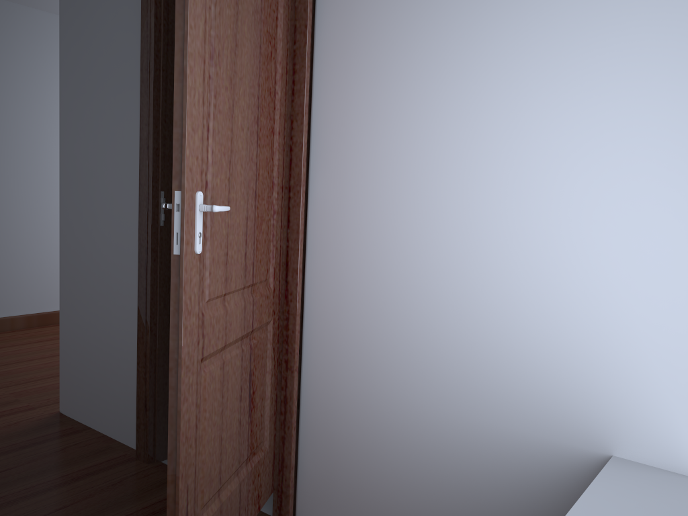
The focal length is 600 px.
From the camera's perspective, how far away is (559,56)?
142 cm

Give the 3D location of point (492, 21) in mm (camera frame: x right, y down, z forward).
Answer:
(378, -602, 1520)

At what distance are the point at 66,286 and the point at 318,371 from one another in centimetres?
159

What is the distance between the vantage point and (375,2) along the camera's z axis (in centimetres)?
173

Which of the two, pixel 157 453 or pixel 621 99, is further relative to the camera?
pixel 157 453

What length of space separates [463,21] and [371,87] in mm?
323

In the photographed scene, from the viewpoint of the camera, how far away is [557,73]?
1427 millimetres

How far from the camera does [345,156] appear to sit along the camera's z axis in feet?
5.98

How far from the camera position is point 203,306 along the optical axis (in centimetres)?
140

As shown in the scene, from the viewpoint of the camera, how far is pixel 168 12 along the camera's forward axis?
2.32 metres

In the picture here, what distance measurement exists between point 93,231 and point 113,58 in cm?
76

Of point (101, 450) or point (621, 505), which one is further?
point (101, 450)

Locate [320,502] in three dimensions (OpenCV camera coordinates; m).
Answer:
(-0.08, 0.80, 1.95)

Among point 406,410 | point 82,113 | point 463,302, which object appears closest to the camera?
point 463,302

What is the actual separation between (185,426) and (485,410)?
2.54 feet

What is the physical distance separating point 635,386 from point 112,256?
2125mm

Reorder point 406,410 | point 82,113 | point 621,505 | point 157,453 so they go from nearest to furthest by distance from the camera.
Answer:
point 621,505 < point 406,410 < point 157,453 < point 82,113

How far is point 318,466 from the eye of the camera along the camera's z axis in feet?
6.39

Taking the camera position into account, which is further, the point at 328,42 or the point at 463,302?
the point at 328,42

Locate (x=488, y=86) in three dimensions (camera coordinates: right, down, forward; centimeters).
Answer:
(37, -44, 153)

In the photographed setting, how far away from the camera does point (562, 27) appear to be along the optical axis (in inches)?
55.7

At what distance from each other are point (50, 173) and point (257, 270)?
3.74 m

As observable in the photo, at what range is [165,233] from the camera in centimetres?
240
